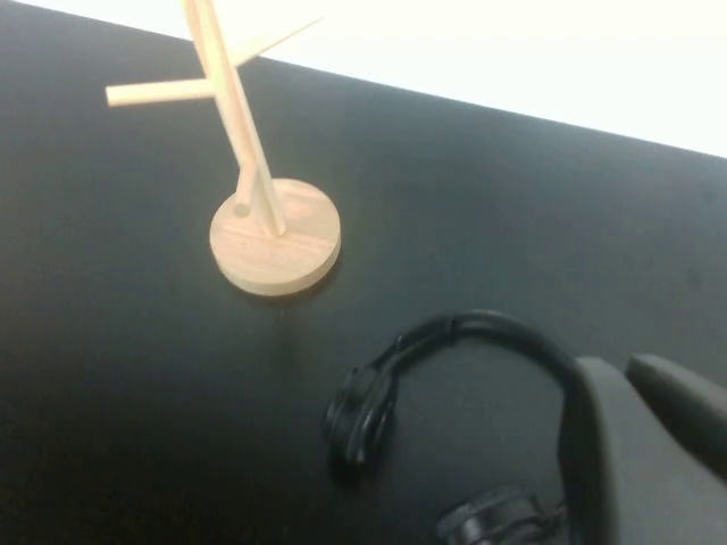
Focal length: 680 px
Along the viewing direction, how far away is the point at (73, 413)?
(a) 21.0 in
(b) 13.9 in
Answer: (a)
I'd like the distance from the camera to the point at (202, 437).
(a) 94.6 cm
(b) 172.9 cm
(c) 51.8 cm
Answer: (c)
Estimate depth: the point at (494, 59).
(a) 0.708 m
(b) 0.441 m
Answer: (a)
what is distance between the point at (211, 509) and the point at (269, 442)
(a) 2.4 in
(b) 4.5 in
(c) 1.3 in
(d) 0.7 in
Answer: (a)
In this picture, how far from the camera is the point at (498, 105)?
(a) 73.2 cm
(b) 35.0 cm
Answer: (a)
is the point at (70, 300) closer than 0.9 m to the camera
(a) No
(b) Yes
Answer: (b)
